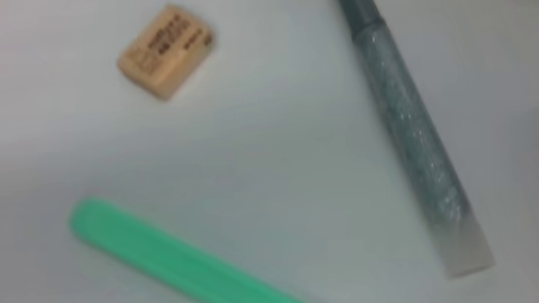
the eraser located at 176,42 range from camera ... 26.8 centimeters
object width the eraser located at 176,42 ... 2.3 centimeters
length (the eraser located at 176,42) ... 3.3 centimeters
